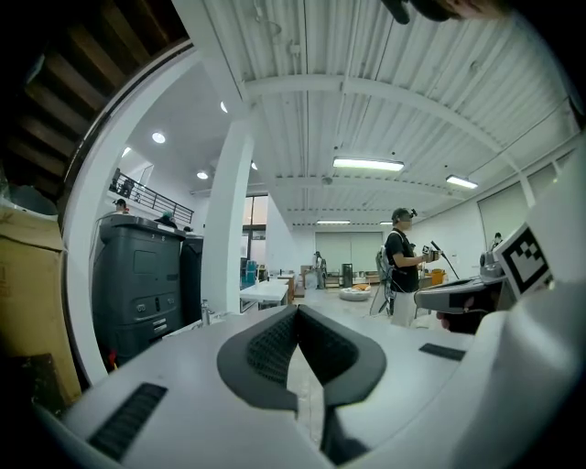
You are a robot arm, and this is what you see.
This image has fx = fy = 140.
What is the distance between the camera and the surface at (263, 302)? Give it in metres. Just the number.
1.43
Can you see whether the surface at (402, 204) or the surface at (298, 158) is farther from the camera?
surface at (402, 204)
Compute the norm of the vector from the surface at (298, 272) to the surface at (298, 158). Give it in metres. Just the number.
4.55
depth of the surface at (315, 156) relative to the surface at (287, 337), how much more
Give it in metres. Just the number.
2.17
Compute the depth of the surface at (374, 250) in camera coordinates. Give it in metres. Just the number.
5.60
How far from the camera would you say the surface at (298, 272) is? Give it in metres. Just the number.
5.79
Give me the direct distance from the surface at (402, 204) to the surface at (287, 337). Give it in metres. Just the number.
5.36
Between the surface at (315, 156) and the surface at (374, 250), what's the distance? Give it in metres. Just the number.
4.99
